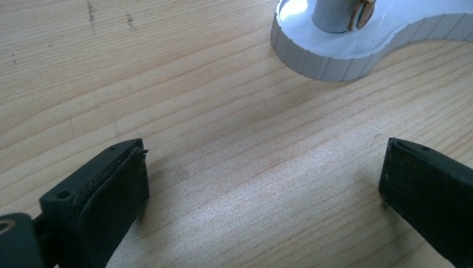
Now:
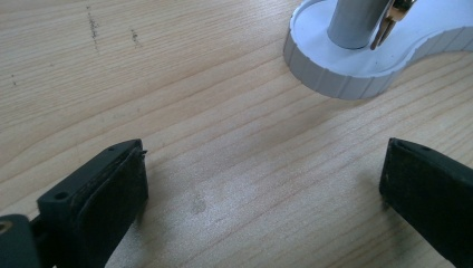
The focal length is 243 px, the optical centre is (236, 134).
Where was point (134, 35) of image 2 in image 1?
[129, 19]
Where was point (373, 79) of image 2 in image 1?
[352, 61]
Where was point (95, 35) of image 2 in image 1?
[92, 18]
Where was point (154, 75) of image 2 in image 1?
[146, 56]
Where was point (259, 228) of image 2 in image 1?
[237, 196]
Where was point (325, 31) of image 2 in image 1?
[310, 17]
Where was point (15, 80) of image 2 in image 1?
[15, 59]
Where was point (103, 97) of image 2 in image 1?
[97, 76]
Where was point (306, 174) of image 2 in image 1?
[285, 149]
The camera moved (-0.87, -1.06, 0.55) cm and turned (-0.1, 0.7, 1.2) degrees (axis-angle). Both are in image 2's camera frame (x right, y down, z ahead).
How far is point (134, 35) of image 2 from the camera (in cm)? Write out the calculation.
In image 1: (129, 19)
Lens distortion: small
With the camera's turn undone = (129, 19) rotated by (0.1, -0.7, -1.2) degrees = (123, 20)
Disparity in y = 20 − 35 = -15 px
Pixels from centre = 20 − 134 = -114 px
Depth = (focal length × move down − pixels from centre × move ahead) ÷ disparity = (243 × (-1.06) − (-114) × 0.55) ÷ (-15) = (-257.58 − (-62.7)) ÷ (-15) = -194.88 ÷ (-15) = 13.0 cm
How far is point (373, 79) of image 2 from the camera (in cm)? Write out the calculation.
In image 1: (352, 61)
Lens distortion: small
With the camera's turn undone = (352, 61) rotated by (0.1, -0.7, -1.2) degrees = (347, 59)
Disparity in x = 347 − 373 = -26 px
Pixels from centre = 347 − 236 = 111 px
Depth = (focal length × move right − pixels from centre × move ahead) ÷ disparity = (243 × (-0.87) − 111 × 0.55) ÷ (-26) = (-211.41 − 61.05) ÷ (-26) = -272.46 ÷ (-26) = 10.5 cm
